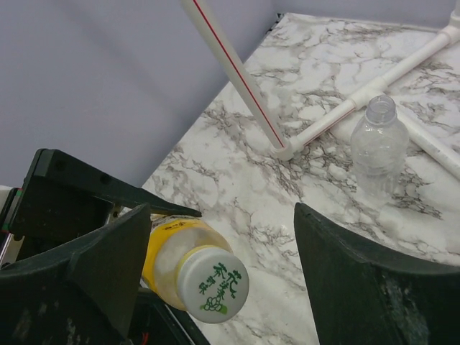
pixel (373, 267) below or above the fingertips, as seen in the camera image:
below
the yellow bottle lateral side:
left
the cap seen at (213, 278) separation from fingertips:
3.8 centimeters
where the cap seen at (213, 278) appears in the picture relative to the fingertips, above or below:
below
